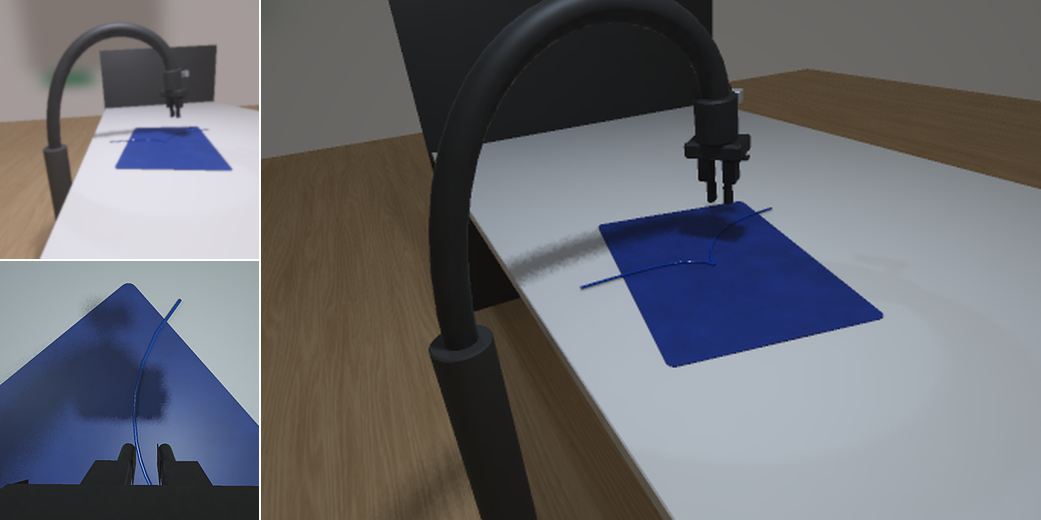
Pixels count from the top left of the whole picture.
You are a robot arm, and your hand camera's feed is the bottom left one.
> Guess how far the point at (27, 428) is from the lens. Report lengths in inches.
10.6 inches
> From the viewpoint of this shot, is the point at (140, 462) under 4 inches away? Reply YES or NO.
NO
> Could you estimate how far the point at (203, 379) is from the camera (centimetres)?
24.7 centimetres
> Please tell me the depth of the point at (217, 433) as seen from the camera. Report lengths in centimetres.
24.1 centimetres
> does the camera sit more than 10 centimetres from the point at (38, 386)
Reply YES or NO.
YES
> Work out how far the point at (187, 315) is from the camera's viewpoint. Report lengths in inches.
10.1 inches
